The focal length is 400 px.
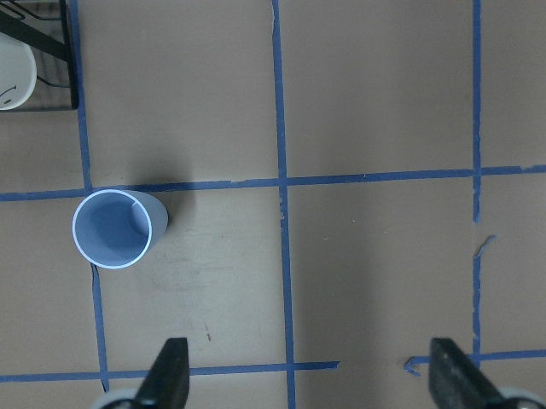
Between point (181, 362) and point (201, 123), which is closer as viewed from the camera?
point (181, 362)

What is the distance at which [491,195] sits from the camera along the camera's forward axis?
49.3cm

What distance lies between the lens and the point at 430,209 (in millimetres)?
494

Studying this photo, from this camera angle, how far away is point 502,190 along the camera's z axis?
1.614 feet

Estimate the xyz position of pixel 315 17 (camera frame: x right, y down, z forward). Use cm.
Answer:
(4.8, -22.6, 47.3)

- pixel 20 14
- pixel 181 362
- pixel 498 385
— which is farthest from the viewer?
pixel 498 385

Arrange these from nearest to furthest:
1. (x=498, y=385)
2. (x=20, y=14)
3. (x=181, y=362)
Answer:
(x=181, y=362)
(x=20, y=14)
(x=498, y=385)

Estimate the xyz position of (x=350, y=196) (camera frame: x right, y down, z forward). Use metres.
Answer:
(0.093, -0.012, 0.492)

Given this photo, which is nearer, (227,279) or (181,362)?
(181,362)

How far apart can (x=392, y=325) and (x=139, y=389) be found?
0.447 m

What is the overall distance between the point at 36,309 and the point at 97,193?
0.729 ft

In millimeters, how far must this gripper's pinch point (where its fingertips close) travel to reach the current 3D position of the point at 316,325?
361

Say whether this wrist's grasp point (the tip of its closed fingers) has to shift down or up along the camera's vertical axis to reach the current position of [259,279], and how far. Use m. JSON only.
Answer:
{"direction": "down", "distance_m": 0.035}

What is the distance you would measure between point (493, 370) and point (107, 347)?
0.501m

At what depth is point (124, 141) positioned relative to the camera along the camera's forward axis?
486 mm

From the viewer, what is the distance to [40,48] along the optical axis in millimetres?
410

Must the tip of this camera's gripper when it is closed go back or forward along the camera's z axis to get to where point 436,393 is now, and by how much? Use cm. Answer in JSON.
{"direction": "back", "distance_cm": 2.1}

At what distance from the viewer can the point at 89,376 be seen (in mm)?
512

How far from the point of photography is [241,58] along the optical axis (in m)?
0.477

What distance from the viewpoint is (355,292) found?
503 millimetres

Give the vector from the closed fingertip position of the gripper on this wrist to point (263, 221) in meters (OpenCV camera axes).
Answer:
(-0.028, -0.039, 0.335)

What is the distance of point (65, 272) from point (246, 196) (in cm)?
25.0

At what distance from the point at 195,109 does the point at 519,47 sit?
399 mm

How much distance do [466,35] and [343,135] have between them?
19.0cm

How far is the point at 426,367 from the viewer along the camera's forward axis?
0.511 m

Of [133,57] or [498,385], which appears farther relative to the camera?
[498,385]

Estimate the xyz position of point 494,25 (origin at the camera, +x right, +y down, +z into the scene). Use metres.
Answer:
(0.264, -0.218, 0.475)
